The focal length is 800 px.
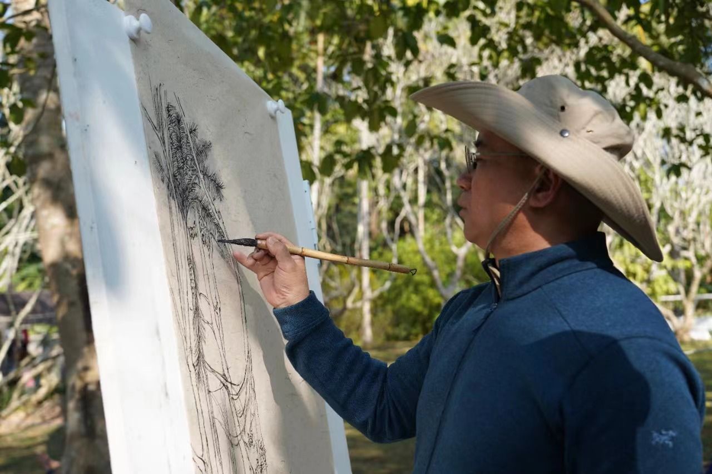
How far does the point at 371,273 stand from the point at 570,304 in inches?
663

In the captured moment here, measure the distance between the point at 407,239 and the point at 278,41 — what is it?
1442 cm

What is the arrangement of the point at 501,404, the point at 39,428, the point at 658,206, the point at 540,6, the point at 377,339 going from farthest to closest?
1. the point at 377,339
2. the point at 658,206
3. the point at 39,428
4. the point at 540,6
5. the point at 501,404

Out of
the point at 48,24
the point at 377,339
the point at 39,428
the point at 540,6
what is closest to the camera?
the point at 48,24

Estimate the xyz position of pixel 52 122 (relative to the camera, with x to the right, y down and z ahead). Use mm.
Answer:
(-1562, -589, 4129)

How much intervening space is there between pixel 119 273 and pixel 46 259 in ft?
9.95

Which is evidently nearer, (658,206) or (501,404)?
(501,404)

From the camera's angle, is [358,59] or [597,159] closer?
[597,159]

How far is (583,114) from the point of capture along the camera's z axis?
134cm

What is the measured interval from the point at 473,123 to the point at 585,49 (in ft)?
35.3

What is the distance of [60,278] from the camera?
3.87 metres

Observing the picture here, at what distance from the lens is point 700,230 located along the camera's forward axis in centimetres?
1497

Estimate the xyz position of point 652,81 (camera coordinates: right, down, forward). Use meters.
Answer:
(1.94, -1.01, 5.25)

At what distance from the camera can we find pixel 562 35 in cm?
529

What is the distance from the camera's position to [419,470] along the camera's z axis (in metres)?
1.42

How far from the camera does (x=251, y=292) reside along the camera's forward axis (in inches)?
64.7

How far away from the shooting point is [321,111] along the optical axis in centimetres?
447

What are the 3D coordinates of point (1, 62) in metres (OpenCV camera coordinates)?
(-1.76, -0.87, 3.99)

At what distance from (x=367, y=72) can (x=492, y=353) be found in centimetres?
365

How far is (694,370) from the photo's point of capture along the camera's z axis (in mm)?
1216

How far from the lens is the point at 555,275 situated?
1.32 meters

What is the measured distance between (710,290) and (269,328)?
63.1 feet

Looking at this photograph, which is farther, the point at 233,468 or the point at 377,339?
the point at 377,339
